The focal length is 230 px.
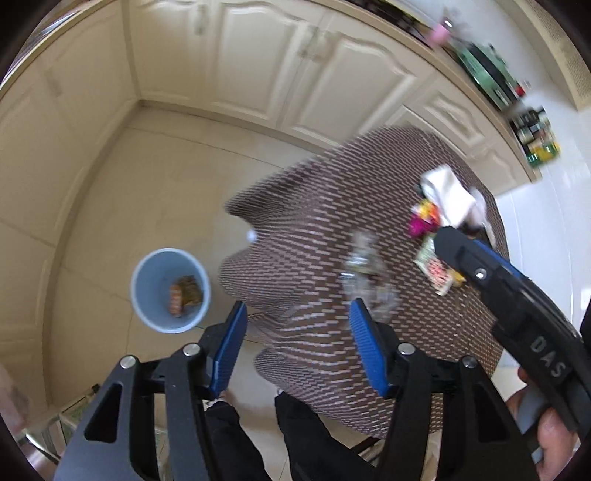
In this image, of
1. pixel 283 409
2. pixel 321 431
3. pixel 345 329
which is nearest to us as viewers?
pixel 345 329

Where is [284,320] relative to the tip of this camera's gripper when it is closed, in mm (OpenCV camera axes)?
(-16, 67, 170)

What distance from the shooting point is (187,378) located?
6.4cm

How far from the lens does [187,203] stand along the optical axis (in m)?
0.86

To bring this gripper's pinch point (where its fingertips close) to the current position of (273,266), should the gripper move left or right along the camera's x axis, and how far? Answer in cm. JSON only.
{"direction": "left", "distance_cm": 3.2}

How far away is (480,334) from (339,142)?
0.95 metres

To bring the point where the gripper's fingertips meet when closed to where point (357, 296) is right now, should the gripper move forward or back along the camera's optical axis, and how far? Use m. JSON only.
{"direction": "forward", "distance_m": 0.097}

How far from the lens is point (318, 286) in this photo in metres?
0.23

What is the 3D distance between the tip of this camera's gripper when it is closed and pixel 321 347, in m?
0.13

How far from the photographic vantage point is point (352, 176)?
0.888ft

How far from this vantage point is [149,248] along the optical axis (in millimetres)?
772

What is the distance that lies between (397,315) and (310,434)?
0.52m

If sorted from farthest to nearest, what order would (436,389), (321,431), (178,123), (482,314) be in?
(178,123)
(321,431)
(482,314)
(436,389)

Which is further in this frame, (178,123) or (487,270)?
(178,123)

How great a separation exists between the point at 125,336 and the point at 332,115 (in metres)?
1.24

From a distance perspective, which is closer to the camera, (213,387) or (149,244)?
(213,387)

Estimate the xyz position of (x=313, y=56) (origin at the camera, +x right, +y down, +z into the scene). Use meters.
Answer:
(0.054, -0.643, 0.571)

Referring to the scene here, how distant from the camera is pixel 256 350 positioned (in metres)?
0.81

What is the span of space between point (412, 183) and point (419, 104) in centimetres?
61.0

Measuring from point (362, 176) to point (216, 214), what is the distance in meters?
0.75

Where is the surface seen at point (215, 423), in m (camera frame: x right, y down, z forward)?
(-0.240, 0.524, 0.486)

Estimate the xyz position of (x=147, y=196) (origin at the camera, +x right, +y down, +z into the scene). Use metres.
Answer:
(-0.643, -0.213, 0.808)

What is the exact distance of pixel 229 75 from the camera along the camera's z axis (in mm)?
690

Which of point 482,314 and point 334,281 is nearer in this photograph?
point 334,281

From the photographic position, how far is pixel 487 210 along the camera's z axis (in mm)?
388

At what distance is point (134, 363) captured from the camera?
62 millimetres

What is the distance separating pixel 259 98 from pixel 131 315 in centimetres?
102.9
